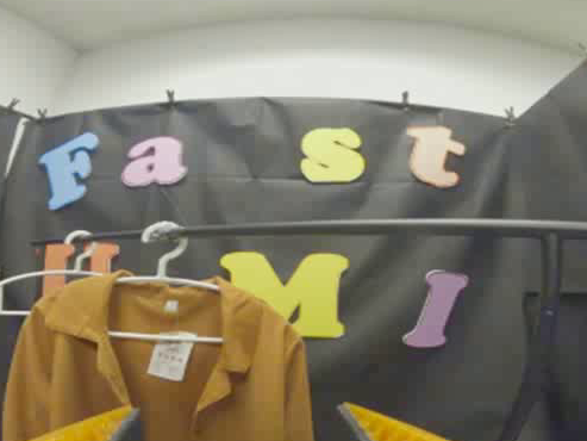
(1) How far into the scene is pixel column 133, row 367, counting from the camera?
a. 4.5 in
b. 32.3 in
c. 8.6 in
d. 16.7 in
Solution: d
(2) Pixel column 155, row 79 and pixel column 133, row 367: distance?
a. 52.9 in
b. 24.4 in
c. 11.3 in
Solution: a
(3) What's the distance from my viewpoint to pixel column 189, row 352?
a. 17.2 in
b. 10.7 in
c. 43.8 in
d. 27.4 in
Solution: a
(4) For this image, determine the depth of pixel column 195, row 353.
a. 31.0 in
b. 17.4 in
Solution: b
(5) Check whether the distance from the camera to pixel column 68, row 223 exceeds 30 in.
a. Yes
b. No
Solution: a
